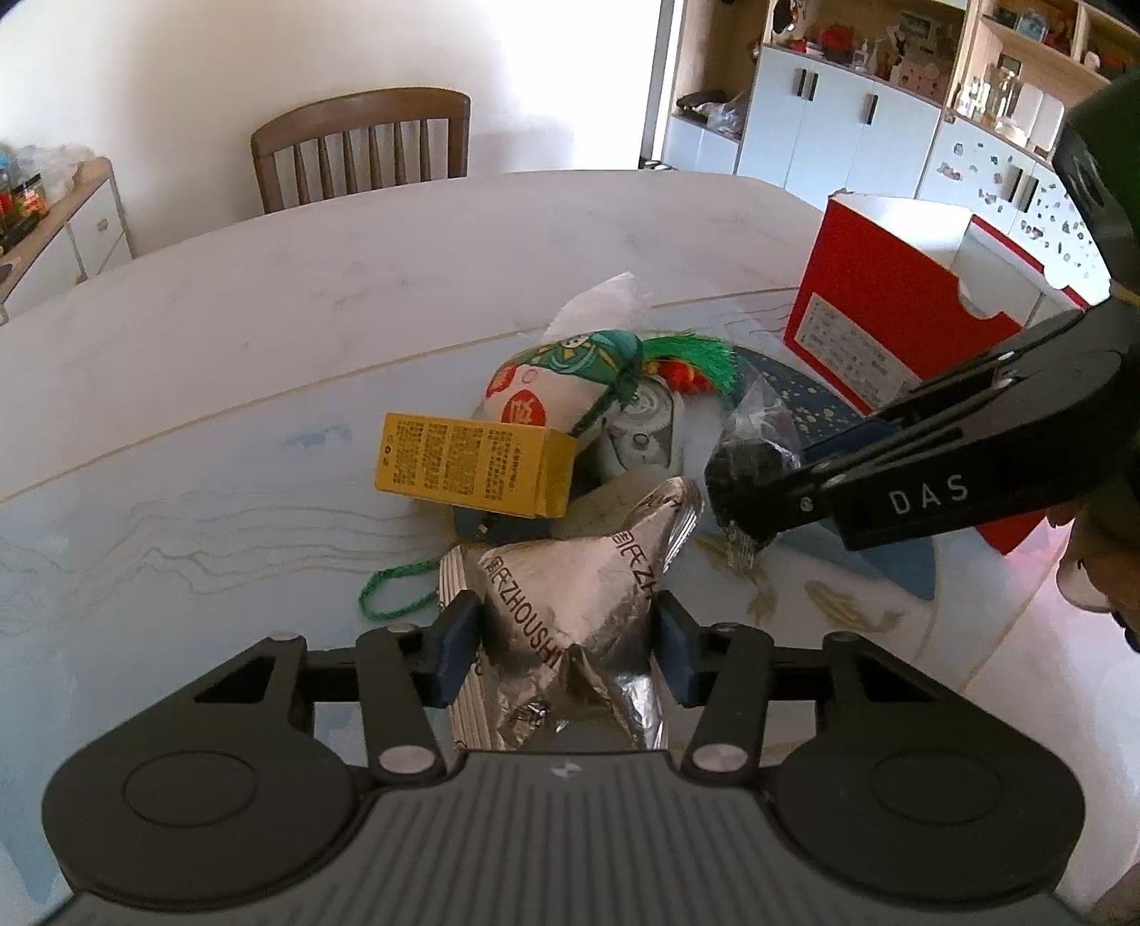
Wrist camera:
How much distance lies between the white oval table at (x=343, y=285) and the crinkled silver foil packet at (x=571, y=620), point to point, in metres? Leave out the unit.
0.314
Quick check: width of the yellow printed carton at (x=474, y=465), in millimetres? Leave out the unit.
31
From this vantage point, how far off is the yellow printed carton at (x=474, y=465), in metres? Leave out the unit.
0.186
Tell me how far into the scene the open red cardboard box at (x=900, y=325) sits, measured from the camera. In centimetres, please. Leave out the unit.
24.8
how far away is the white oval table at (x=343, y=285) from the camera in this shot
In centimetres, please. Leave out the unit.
34.0
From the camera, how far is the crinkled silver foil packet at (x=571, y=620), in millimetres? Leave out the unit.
128
